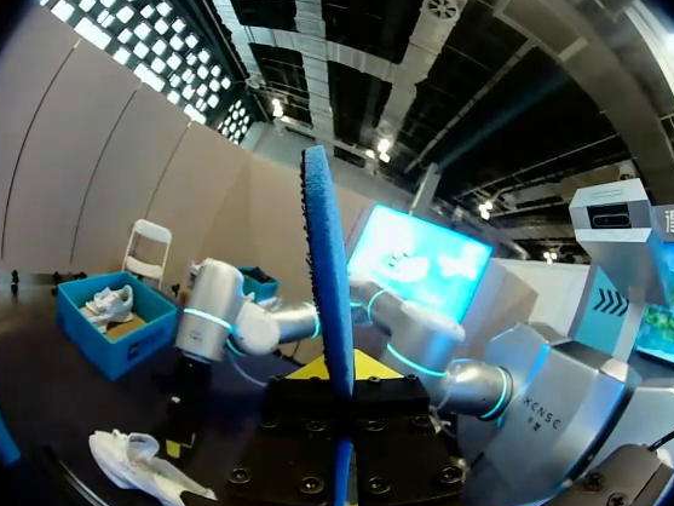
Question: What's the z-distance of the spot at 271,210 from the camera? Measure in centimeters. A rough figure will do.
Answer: 256 centimeters

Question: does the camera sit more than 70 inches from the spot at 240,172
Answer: yes

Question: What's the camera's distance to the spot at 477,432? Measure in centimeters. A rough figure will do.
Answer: 40 centimeters

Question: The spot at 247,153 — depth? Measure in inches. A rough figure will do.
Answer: 105 inches

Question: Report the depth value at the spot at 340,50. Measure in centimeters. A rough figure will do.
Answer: 366 centimeters

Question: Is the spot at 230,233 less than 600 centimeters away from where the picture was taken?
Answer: yes

